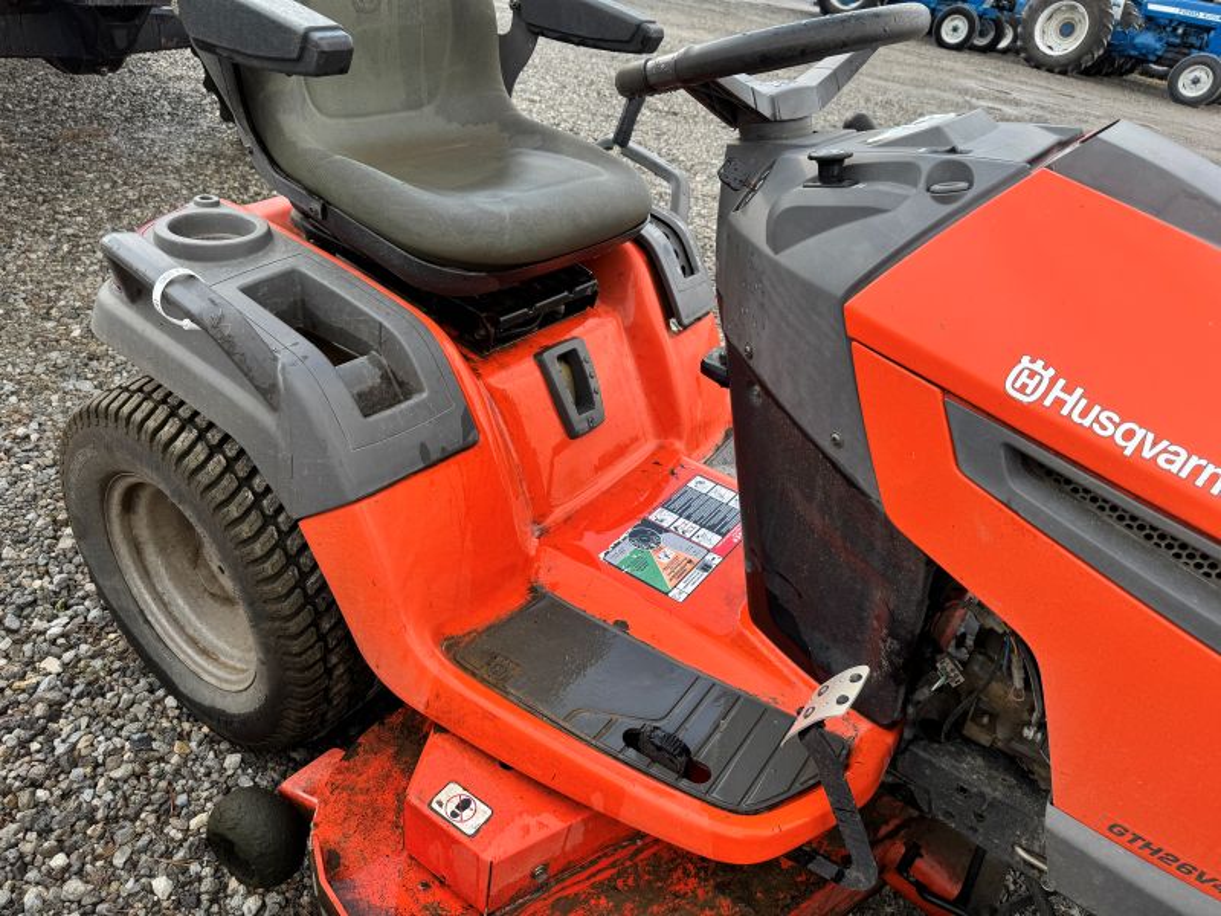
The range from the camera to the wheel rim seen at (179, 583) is 6 feet.
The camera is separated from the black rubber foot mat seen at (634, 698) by 5 feet.
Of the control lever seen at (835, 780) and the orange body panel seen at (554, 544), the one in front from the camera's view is the control lever.
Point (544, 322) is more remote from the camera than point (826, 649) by 1 foot.
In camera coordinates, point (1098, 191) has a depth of 4 feet.
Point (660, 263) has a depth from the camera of 7 feet.
